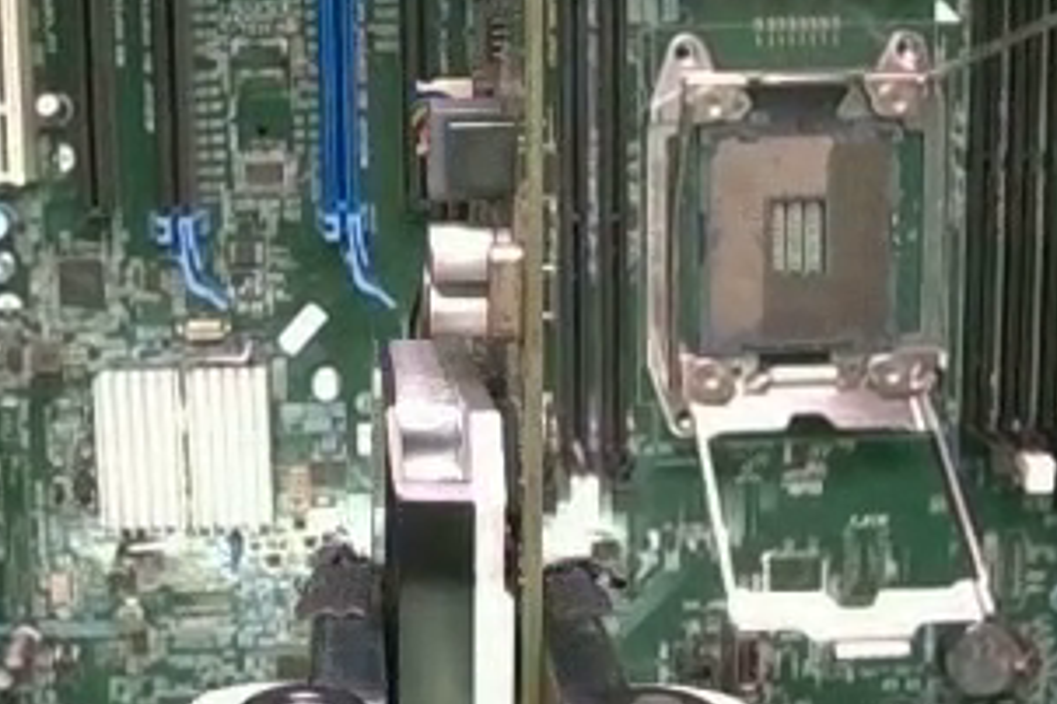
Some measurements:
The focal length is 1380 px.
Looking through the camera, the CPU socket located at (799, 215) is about 35.3 cm away.
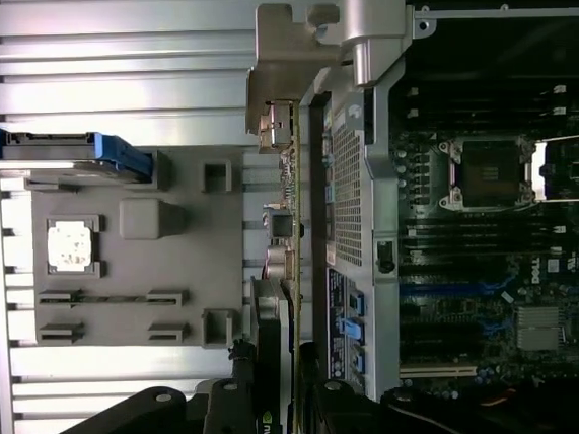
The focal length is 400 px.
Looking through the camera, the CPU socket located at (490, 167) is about 39.8 cm away.
